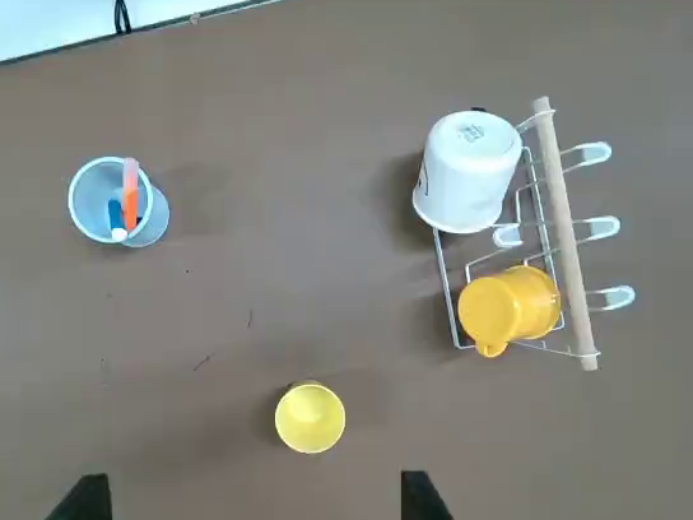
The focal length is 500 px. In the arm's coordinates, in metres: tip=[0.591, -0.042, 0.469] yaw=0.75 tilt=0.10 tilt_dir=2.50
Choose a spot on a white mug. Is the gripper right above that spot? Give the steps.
White mug: at (473, 149)
Spot straight below the gripper: (288, 339)
Gap right in the picture ≈ 0.174 m
Gap up in the picture ≈ 0.188 m
Picture right, in the arm's axes = (cos(yaw), sin(yaw)) = (cos(0.75), sin(0.75)) = (0.732, 0.682)
Picture up, in the arm's axes = (-sin(yaw), cos(yaw)) = (-0.682, 0.732)
Move = gap right × picture right + gap up × picture up = 0.174 × (0.732, 0.682) + 0.188 × (-0.682, 0.732) = (-0.001, 0.256) m
Target = tip + move = (0.591, -0.042) + (-0.001, 0.256) = (0.590, 0.214) m
Distance to move = √((-0.001)² + 0.256²) = 0.256 m
Lined up (within 0.02 m)? 0.256 ≥ 0.02, so no
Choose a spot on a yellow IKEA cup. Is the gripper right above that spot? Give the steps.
Yellow IKEA cup: at (308, 417)
Spot straight below the gripper: (288, 339)
Gap right in the picture ≈ 0.024 m
Gap up in the picture ≈ -0.088 m
Picture right, in the arm's axes = (cos(yaw), sin(yaw)) = (cos(0.75), sin(0.75)) = (0.732, 0.682)
Picture up, in the arm's axes = (-sin(yaw), cos(yaw)) = (-0.682, 0.732)
Move = gap right × picture right + gap up × picture up = 0.024 × (0.732, 0.682) + (-0.088) × (-0.682, 0.732) = (0.078, -0.048) m
Target = tip + move = (0.591, -0.042) + (0.078, -0.048) = (0.669, -0.090) m
Distance to move = √(0.078² + (-0.048)²) = 0.092 m
Lined up (within 0.02 m)? 0.092 ≥ 0.02, so no
